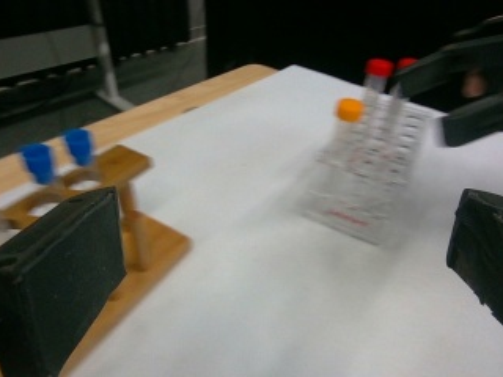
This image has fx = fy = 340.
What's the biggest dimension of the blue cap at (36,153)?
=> That's around 2.3cm.
